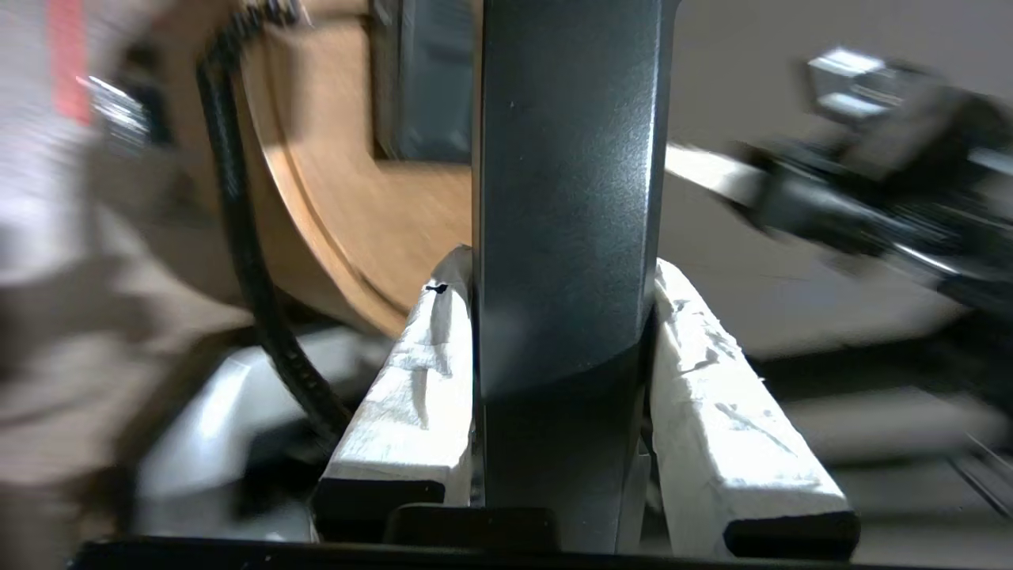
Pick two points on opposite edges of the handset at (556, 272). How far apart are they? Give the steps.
Physical size: about 4.0 cm
Opposite edges: (476, 269), (652, 277)
Size in pixels = sqrt((652 - 476)^2 + (277 - 269)^2) = 176 px
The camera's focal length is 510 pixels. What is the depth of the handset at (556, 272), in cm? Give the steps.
Distance from the camera = focal length * physical size / size in pixels = 510 * 4.0 / 176 = 11.6 cm
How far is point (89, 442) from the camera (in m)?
0.710
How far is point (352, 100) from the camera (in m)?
0.303
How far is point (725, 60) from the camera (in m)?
0.872
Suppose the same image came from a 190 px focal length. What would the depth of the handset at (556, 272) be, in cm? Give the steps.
Distance from the camera = focal length * physical size / size in pixels = 190 * 4.0 / 176 = 4.3 cm
